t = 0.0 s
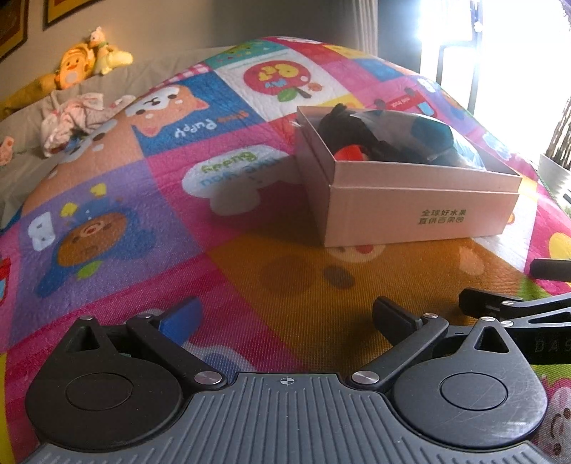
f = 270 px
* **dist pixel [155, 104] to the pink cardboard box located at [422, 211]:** 16.1 in
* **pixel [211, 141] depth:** 13.3 in
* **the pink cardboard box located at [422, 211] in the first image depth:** 7.2 in
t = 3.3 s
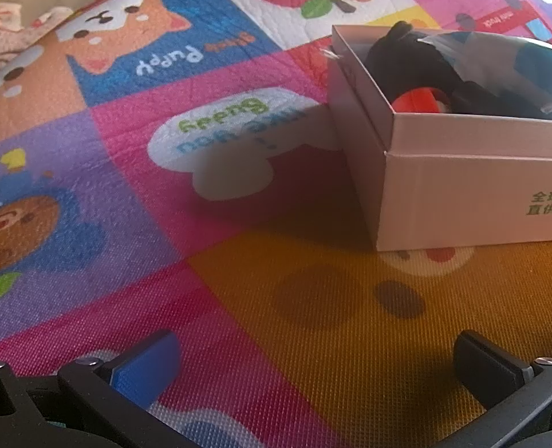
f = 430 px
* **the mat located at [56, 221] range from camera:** 9.0 in
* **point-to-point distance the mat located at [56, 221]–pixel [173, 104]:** 5.8 in
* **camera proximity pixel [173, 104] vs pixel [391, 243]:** Pixel [391, 243]
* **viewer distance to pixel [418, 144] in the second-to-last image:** 7.9 in
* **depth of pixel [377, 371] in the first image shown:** 2.5 in
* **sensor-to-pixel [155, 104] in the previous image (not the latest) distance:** 14.1 in
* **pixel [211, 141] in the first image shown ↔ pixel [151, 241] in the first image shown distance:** 7.5 in
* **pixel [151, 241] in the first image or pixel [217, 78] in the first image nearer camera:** Pixel [151, 241] in the first image
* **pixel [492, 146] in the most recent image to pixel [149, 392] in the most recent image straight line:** 6.4 in
